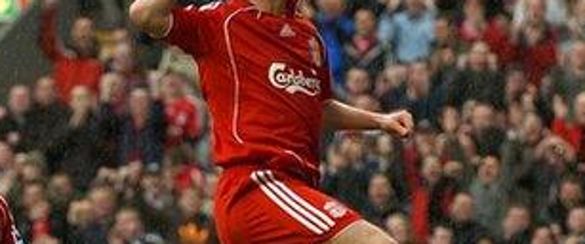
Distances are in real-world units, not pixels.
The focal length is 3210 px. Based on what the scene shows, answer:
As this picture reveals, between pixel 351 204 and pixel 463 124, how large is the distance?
1.11m

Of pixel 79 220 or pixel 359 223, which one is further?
pixel 79 220

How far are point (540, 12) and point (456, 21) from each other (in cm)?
85

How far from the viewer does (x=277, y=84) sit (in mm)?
12627

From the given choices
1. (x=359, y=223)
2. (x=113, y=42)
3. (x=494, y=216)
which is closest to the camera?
(x=359, y=223)

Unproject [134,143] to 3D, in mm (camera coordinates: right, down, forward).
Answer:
(-1214, 168, 24609)

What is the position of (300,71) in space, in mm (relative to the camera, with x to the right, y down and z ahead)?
(30, -200, 12713)

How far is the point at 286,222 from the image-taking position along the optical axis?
40.7ft

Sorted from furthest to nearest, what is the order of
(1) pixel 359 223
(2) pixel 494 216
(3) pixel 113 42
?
(3) pixel 113 42, (2) pixel 494 216, (1) pixel 359 223

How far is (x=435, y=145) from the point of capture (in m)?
22.8

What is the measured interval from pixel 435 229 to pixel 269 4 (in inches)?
371

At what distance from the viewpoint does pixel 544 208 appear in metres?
22.1

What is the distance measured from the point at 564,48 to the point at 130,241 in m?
3.79

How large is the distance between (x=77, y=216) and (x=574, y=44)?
389 cm

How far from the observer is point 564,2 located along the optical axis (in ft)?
80.9

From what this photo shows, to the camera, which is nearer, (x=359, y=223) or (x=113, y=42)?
(x=359, y=223)

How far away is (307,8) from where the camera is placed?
82.6 feet

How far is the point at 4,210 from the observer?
523 inches

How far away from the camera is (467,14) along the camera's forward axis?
2465cm

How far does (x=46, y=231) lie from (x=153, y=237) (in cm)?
84

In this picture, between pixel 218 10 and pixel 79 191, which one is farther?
pixel 79 191

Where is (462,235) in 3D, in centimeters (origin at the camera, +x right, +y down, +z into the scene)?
(116, 77, 2187)

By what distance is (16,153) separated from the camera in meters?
24.6
